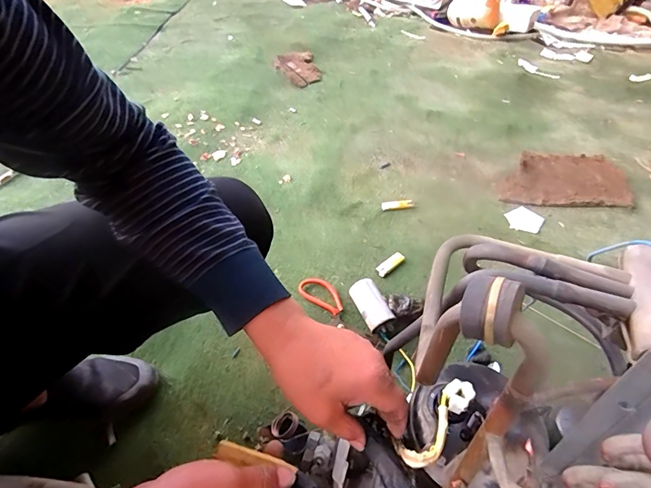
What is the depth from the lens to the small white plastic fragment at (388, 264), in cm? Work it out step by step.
Edges: (377, 274), (402, 254)
Actual span parallel to the image plane ≈ 6.6 cm
Span in the image = √((402 − 377)² + (274 − 254)²) = 32 px
Focal length ≈ 400 px
Depth = focal length × actual span / span in the image = 400 × 6.6 / 32 = 82.5 cm
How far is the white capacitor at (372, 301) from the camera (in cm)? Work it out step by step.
Edges: (358, 280), (382, 324)
Actual span parallel to the image plane ≈ 9.3 cm
Span in the image = √((382 − 358)² + (324 − 280)²) = 50 px
Depth = focal length × actual span / span in the image = 400 × 9.3 / 50 = 74.4 cm
